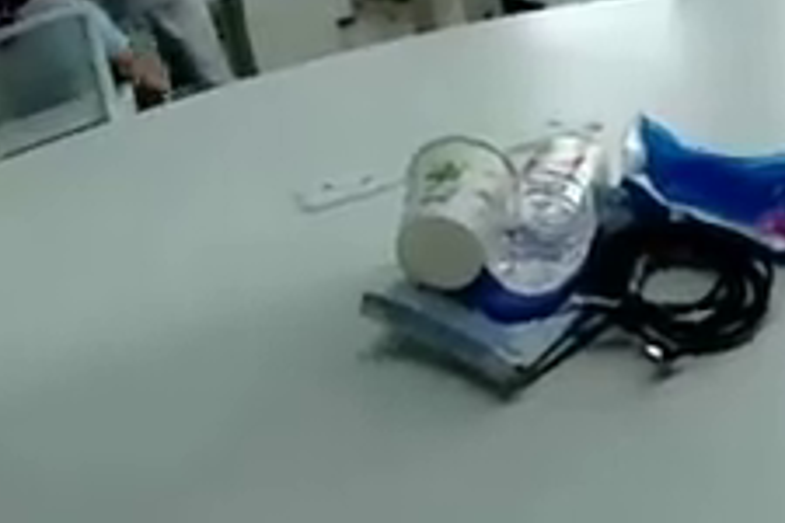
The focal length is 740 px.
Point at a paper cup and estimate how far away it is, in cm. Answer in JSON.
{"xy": [462, 176], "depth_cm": 44.2}
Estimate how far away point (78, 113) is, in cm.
205.4
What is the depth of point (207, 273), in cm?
52.2
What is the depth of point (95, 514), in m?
0.315
